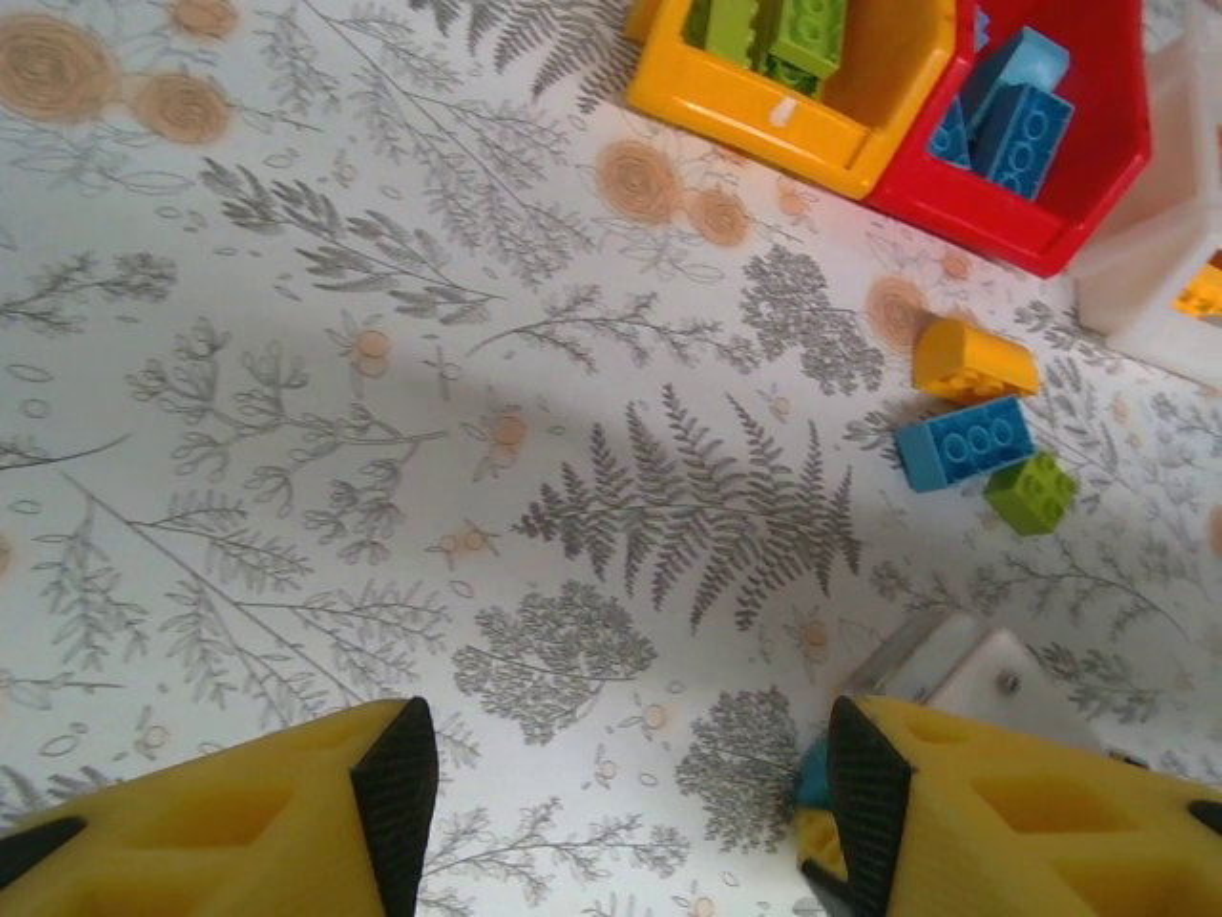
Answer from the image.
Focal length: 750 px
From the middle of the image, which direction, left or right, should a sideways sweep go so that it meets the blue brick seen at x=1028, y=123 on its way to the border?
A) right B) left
A)
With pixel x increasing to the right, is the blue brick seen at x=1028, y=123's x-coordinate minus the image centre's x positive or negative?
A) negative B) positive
B)
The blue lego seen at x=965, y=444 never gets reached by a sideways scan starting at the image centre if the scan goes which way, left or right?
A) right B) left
B)
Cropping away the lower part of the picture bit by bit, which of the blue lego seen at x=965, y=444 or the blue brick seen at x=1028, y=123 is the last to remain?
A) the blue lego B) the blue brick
B)
